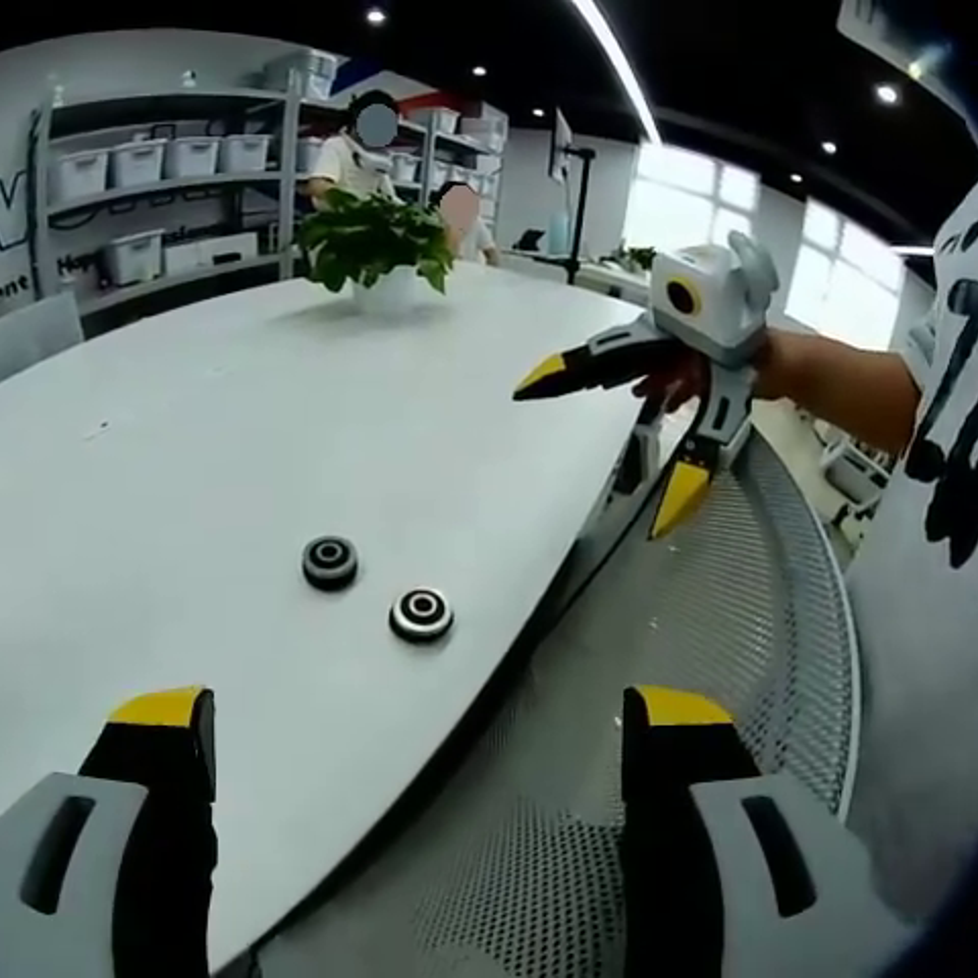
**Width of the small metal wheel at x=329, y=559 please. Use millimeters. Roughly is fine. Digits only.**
42

